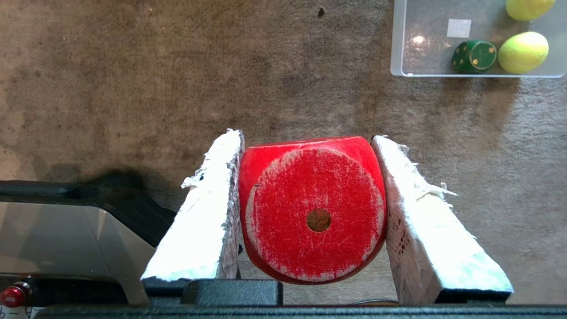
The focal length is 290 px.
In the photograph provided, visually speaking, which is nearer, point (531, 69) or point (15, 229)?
point (15, 229)

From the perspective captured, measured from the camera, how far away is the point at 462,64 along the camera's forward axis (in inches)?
19.10

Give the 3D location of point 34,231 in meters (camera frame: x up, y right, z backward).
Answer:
(-0.081, -0.291, -0.330)

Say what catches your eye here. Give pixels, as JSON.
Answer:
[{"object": "red die", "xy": [312, 208]}]

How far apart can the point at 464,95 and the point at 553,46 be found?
0.142 meters

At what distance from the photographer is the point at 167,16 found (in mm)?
518

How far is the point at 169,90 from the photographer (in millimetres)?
542

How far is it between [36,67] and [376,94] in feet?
2.120

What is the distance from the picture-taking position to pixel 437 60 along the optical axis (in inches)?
20.43

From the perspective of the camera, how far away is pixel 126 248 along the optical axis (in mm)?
338

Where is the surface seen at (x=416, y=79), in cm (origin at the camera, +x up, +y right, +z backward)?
(15.2, 24.6, -52.7)

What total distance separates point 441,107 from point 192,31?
48.6cm

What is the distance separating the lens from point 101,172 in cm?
57.7

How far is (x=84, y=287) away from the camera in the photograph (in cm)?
34.9

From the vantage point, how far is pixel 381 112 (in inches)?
21.24

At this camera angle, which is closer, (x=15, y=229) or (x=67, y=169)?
(x=15, y=229)

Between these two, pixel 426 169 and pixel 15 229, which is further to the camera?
pixel 426 169

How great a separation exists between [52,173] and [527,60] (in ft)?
2.974
